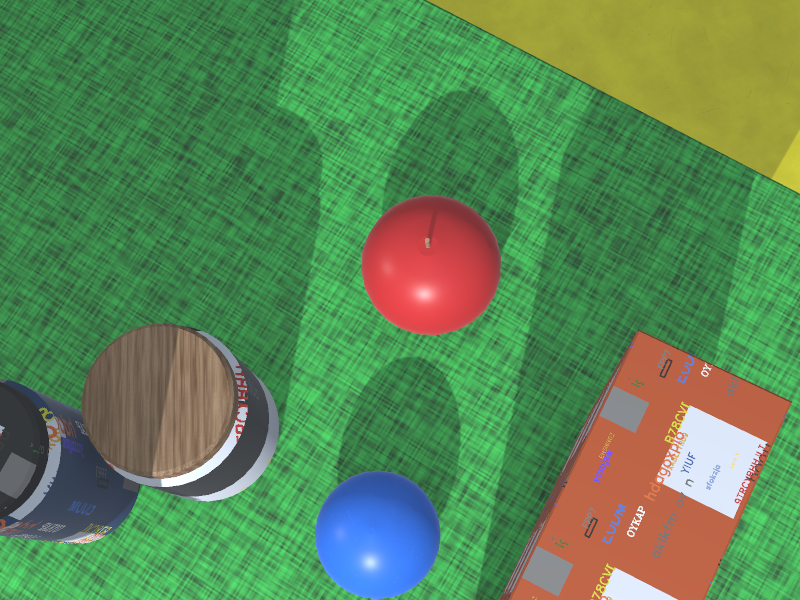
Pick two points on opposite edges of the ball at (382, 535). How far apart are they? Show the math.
Actual size ≈ 6.5 cm
Endpoints: (315, 535), (440, 535)
Apparent size = 440 - 315 = 125 px
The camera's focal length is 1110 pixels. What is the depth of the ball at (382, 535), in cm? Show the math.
Depth = focal length · actual size / apparent size = 1110 · 6.5 / 125 = 57.7 cm
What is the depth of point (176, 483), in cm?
54.6
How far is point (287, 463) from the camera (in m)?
0.640
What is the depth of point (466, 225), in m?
0.599
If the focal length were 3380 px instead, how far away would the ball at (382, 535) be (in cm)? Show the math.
Depth = focal length · actual size / apparent size = 3380 · 6.5 / 125 = 175.8 cm
